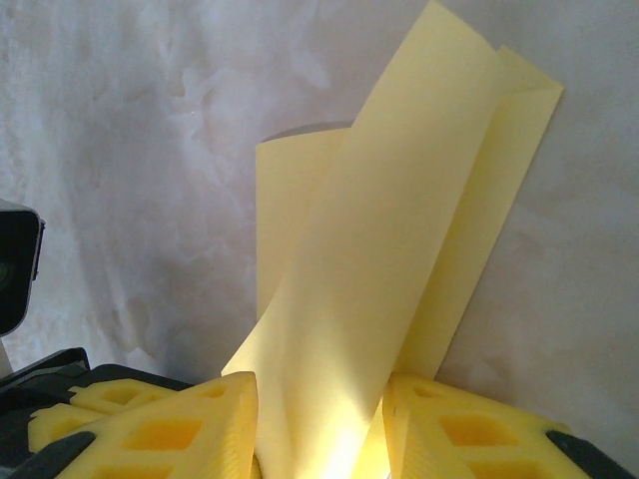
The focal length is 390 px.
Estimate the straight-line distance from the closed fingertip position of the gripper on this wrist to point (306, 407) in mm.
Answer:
17

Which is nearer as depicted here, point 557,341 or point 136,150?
point 557,341

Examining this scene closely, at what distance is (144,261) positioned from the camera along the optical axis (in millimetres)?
173

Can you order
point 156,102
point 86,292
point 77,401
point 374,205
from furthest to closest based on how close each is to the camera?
point 86,292 → point 156,102 → point 77,401 → point 374,205

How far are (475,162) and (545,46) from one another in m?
0.023

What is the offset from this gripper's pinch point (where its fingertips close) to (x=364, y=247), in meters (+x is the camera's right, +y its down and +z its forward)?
(0.011, -0.034, 0.004)

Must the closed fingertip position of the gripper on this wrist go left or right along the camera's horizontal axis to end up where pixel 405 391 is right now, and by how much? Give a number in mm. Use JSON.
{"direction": "right", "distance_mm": 17}

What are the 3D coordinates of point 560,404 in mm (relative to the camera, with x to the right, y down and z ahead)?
(45, 30, 72)

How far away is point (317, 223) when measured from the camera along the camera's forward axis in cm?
10.6

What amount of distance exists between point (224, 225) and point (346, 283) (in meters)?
0.054

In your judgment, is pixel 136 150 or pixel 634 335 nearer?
pixel 634 335

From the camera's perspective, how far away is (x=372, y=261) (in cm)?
9.6

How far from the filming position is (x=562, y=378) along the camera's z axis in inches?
2.82

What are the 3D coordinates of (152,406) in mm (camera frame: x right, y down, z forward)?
(-31, 30, 73)

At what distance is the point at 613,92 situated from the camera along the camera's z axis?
0.212 feet

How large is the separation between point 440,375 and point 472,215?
0.118 ft

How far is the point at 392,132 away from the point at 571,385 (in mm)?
62

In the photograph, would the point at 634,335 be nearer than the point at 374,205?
Yes

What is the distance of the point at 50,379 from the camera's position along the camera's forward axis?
5.19 inches

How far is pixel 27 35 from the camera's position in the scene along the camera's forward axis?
26.4cm

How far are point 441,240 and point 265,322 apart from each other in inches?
2.40

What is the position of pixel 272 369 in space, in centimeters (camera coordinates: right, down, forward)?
(-1.4, 3.8, 11.8)

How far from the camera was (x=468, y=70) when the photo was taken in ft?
0.255

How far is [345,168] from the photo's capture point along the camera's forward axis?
0.325 feet

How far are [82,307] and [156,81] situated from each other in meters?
0.141

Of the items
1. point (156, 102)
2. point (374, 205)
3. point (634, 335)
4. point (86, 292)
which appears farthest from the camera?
point (86, 292)

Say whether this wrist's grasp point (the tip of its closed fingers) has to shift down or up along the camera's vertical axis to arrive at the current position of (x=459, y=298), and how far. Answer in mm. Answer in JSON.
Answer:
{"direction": "up", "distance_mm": 24}
